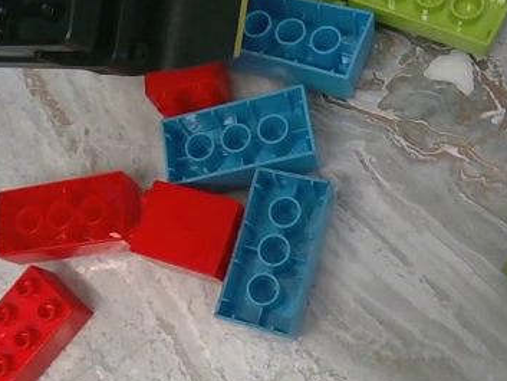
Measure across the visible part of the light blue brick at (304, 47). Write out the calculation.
Physical size ≈ 3.5 cm
Edges: (295, 83), (316, 2)
Size in pixels = √((316 − 295)² + (83 − 2)²) = 84 px
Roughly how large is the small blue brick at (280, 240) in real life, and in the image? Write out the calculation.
Physical size ≈ 6.2 cm
Edges: (256, 326), (299, 175)
Size in pixels = √((299 − 256)² + (326 − 175)²) = 157 px
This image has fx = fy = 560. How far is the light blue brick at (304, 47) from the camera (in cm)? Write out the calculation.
Distance from the camera = focal length × physical size ÷ size in pixels = 560 × 3.5 ÷ 84 = 23.3 cm
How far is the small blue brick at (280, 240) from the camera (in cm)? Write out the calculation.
Distance from the camera = focal length × physical size ÷ size in pixels = 560 × 6.2 ÷ 157 = 22.1 cm
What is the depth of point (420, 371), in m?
0.218
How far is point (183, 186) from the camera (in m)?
0.229
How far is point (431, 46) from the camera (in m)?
0.246
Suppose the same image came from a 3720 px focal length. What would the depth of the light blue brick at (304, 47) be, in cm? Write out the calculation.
Distance from the camera = focal length × physical size ÷ size in pixels = 3720 × 3.5 ÷ 84 = 155.0 cm
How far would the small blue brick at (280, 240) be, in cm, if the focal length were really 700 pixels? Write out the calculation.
Distance from the camera = focal length × physical size ÷ size in pixels = 700 × 6.2 ÷ 157 = 27.6 cm
